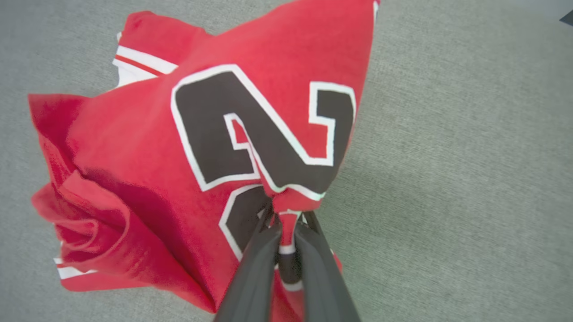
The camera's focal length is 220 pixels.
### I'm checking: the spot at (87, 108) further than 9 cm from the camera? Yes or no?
Yes

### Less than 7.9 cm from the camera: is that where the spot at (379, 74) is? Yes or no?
No

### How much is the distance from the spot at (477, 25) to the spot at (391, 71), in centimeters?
Roughly 9.5 cm in a straight line.

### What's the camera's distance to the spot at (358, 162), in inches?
Around 6.2 in.

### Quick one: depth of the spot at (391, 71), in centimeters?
The depth is 17.3 cm.

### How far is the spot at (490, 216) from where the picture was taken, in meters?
About 0.149 m.

